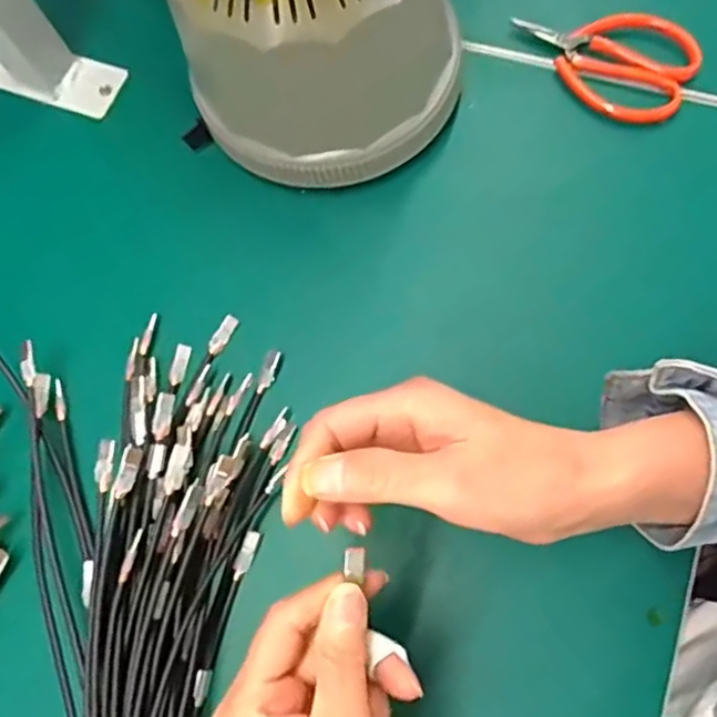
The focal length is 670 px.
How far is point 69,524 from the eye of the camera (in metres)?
0.368

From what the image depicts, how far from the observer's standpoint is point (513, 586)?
1.121 feet

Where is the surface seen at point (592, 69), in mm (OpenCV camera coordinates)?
(147, -181, 411)

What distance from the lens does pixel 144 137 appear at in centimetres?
44.7

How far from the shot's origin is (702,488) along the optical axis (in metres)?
0.268

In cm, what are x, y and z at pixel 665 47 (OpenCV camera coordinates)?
(18.9, -19.1, 40.0)

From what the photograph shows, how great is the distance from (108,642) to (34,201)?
0.268 metres

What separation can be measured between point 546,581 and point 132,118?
379 millimetres

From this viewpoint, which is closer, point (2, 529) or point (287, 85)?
point (2, 529)

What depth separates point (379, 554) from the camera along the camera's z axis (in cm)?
34.8

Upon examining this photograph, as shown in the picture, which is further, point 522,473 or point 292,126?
point 292,126

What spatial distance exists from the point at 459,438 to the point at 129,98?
34.0 centimetres

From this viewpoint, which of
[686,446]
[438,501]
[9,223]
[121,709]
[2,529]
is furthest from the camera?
[9,223]

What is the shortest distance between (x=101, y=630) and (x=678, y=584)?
0.277 meters

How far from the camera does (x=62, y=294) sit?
417mm

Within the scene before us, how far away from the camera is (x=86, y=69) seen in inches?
18.00

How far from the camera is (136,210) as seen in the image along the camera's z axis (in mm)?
436

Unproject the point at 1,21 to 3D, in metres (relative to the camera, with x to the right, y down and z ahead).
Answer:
(-0.201, -0.191, 0.402)

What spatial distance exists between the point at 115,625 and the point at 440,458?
18.6 centimetres

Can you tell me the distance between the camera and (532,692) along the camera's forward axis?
32.8cm

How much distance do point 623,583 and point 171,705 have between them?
0.733 feet

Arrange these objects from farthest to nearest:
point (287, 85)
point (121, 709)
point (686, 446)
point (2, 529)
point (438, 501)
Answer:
point (287, 85) → point (2, 529) → point (121, 709) → point (686, 446) → point (438, 501)
